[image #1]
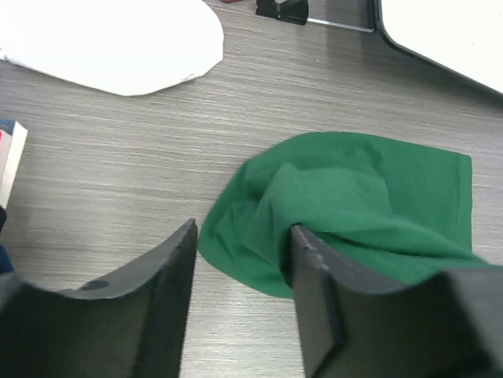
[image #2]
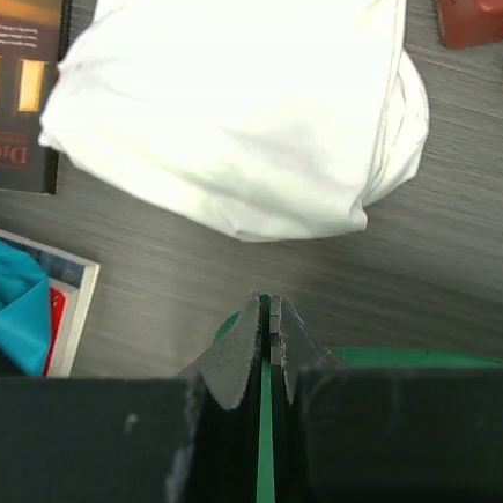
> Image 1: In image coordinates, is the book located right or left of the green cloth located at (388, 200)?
left
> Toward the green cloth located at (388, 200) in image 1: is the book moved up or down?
down
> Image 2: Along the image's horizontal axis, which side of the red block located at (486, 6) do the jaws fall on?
left
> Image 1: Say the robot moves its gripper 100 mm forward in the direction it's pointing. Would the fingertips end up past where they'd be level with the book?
No.
